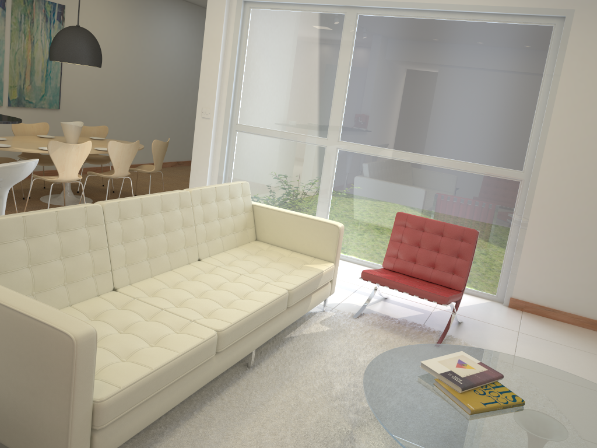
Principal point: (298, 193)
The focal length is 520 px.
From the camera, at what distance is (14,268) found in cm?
240

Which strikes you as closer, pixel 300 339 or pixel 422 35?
pixel 300 339

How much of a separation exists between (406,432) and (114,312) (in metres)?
1.53

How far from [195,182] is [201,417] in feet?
12.9

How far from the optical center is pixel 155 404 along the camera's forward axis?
7.40 feet

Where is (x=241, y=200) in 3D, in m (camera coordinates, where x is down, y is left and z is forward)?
(0.06, 0.46, 4.16)

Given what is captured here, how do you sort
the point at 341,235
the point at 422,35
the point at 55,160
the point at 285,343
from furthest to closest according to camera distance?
the point at 55,160
the point at 422,35
the point at 341,235
the point at 285,343

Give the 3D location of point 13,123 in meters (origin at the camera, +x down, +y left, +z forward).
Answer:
(-0.51, 2.07, 3.74)

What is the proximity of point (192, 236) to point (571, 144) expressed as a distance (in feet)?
11.0

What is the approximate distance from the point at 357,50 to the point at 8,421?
14.6 ft

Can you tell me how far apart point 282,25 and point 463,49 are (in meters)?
1.98

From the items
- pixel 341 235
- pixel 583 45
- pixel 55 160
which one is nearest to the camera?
pixel 341 235

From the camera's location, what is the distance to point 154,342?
245 cm

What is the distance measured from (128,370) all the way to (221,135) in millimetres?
4213

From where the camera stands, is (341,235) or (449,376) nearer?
(449,376)

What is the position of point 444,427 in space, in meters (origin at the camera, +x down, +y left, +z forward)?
(0.96, -0.60, 2.13)

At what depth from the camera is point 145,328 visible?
2.54m

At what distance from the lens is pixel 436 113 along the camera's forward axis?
5052mm

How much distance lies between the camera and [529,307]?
4.79 meters

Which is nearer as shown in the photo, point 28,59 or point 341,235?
point 341,235

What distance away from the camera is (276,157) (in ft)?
19.3

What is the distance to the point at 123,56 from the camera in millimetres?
8690

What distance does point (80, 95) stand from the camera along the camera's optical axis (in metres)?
8.08
